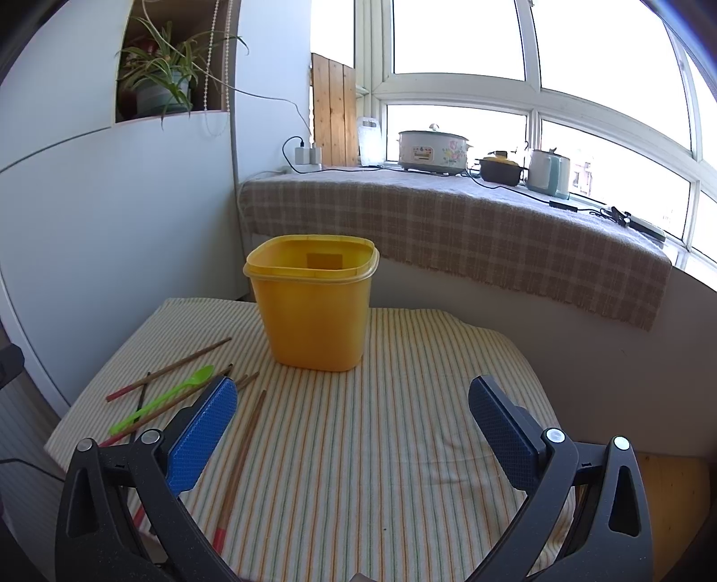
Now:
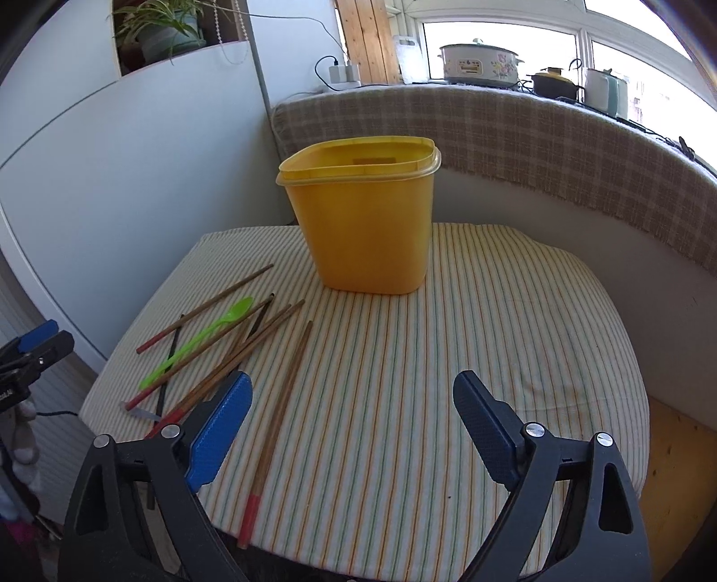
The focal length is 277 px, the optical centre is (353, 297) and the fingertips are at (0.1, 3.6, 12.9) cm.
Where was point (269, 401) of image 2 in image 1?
[230, 454]
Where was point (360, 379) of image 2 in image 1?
[306, 440]
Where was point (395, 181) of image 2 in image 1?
[339, 284]
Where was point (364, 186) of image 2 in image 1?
[314, 286]
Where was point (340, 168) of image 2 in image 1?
[296, 269]
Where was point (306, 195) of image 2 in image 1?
[266, 287]
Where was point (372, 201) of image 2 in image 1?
[319, 298]
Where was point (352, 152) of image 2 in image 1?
[306, 247]
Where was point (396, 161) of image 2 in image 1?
[342, 264]
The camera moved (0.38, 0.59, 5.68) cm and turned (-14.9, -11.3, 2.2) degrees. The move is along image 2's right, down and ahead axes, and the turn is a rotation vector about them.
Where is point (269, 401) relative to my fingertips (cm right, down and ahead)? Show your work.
In image 1: (230, 454)
Lens distortion: too large to triangulate
Depth by eye ~ 21.6 cm
Right of the camera ~ -7.1 cm
Down from the camera ~ 8.8 cm
Offset = (right, down, depth) - fingertips = (-7.1, 8.8, 21.6) - (0.1, 3.6, 12.9) = (-7.2, 5.2, 8.7) cm
Would closing now pinch that exact spot? no
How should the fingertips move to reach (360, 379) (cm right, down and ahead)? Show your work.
In image 1: (306, 440)
Lens distortion: too large to triangulate
Depth by eye ~ 22.1 cm
Right of the camera ~ 0.6 cm
Down from the camera ~ 6.8 cm
Offset = (right, down, depth) - fingertips = (0.6, 6.8, 22.1) - (0.1, 3.6, 12.9) = (0.5, 3.2, 9.2) cm
Would closing now pinch that exact spot? no
